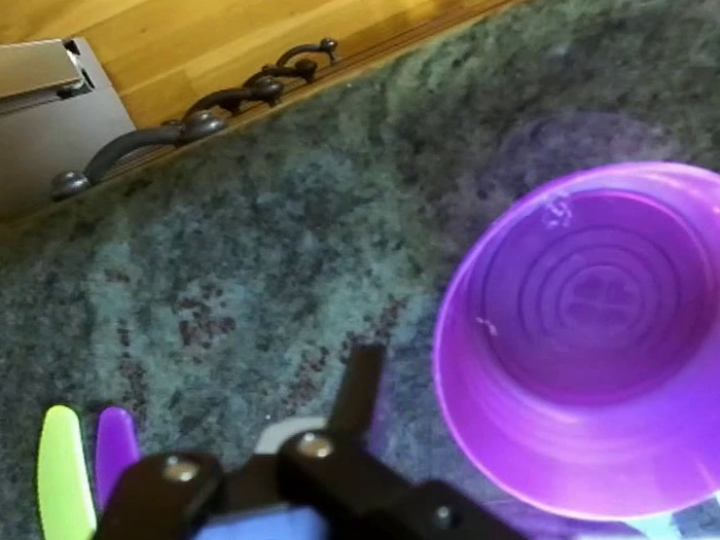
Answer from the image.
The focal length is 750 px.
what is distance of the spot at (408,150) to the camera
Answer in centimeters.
Estimated at 25.3 centimetres.
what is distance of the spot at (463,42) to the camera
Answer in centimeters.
Estimated at 24.4 centimetres.
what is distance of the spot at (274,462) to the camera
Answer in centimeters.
Estimated at 12.1 centimetres.
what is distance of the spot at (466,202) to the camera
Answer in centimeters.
Estimated at 25.7 centimetres.
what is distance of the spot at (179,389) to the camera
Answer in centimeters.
Estimated at 29.1 centimetres.
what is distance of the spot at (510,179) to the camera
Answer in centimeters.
Estimated at 25.3 centimetres.
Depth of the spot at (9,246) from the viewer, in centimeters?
It's 28.3 centimetres away.
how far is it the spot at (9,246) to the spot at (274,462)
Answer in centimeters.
Looks like 19.9 centimetres.
